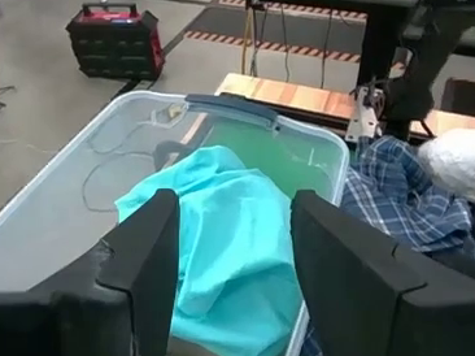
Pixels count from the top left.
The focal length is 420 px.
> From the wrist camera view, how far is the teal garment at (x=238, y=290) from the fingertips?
0.364 meters
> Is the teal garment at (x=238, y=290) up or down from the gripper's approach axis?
down
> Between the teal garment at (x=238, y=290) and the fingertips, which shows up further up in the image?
the fingertips
